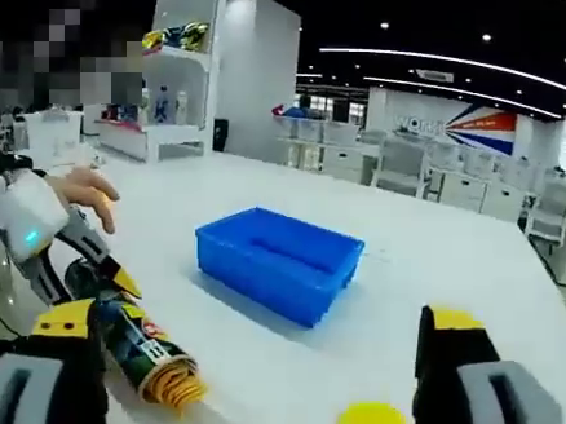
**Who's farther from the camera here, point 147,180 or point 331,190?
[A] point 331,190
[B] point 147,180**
A

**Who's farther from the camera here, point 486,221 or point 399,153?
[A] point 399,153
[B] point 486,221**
A

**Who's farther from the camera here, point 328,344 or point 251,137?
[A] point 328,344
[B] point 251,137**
B

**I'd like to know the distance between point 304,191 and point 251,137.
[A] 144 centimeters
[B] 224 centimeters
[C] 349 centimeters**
B

